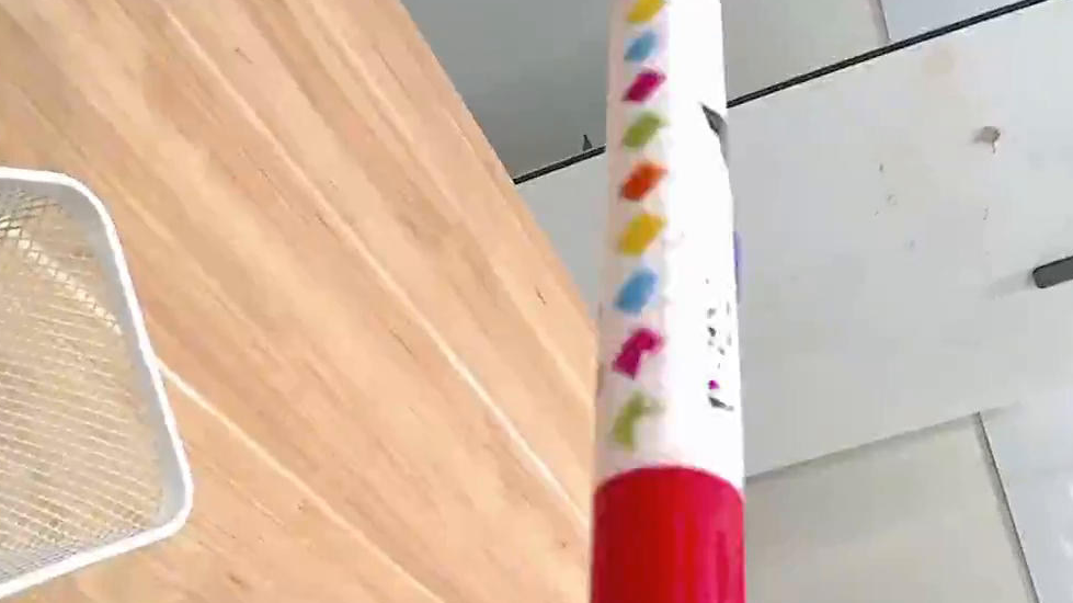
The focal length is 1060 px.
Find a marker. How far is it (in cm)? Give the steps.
Pixel: (671, 375)
Edge pixels: (597, 394), (740, 394)
Apparent span = 740 - 597 = 143 px
True span: about 1.7 cm
Depth = focal length * true span / apparent span = 1060 * 1.7 / 143 = 12.6 cm
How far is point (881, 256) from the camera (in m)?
2.493
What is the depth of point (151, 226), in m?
0.467
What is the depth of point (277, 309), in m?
0.553
